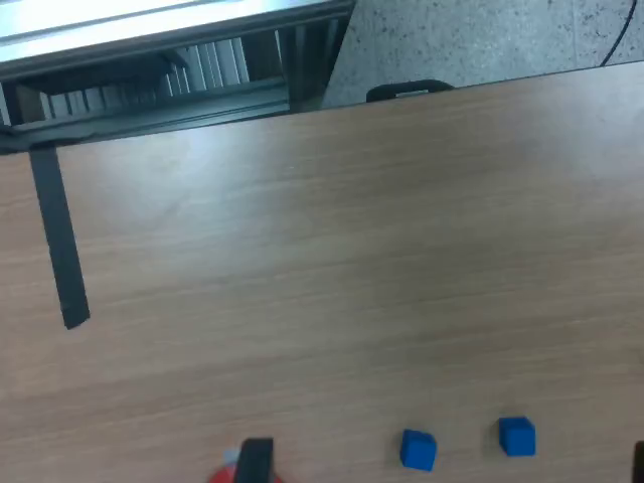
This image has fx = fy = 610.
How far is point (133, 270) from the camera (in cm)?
54.4
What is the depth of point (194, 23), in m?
0.476
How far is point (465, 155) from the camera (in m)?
0.547
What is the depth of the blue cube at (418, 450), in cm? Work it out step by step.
Physical size ≈ 3.1 cm
Endpoints: (401, 447), (436, 454)
Size in the image = √((436 − 401)² + (454 − 447)²) = 36 px
Distance from the camera = focal length × physical size / size in the image = 610 × 3.1 / 36 = 52.5 cm
